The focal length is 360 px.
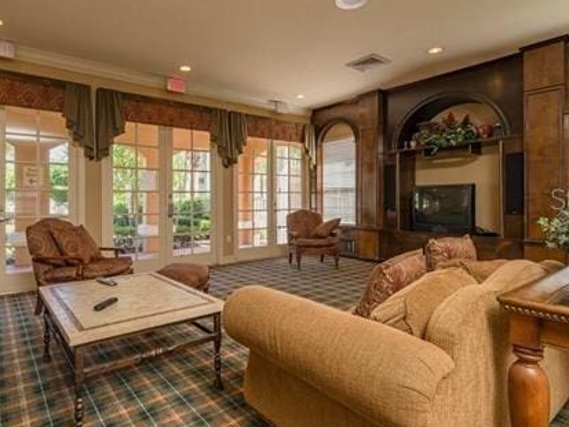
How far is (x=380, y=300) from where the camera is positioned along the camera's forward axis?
144cm

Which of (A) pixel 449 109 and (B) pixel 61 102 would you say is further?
(A) pixel 449 109

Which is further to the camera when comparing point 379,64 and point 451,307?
point 379,64

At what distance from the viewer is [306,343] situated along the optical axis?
4.00 feet

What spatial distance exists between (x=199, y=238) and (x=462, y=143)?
12.3 ft

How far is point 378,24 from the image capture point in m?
3.43

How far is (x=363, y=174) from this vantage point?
580 cm

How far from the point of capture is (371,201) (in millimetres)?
5681

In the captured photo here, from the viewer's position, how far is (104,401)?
1.80 m

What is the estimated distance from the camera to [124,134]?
4301 mm

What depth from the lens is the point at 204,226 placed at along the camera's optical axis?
5206mm

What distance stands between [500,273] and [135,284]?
83.4 inches

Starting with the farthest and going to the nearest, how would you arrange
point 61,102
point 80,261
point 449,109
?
point 449,109, point 61,102, point 80,261

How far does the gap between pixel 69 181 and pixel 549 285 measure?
4.25 meters

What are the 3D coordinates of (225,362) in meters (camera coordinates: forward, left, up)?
(2.28, 0.39, -0.95)

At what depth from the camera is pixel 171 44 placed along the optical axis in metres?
3.56

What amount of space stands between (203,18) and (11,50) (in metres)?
2.05

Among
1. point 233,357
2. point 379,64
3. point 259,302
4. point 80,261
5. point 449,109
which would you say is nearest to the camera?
point 259,302

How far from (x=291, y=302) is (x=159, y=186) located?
3796 mm

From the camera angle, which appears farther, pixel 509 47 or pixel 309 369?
pixel 509 47

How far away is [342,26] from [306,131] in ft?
10.1

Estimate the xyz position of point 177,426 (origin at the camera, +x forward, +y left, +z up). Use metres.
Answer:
(1.65, 0.51, -0.99)

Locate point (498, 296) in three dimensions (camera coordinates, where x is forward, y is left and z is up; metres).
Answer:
(1.25, -0.67, -0.26)
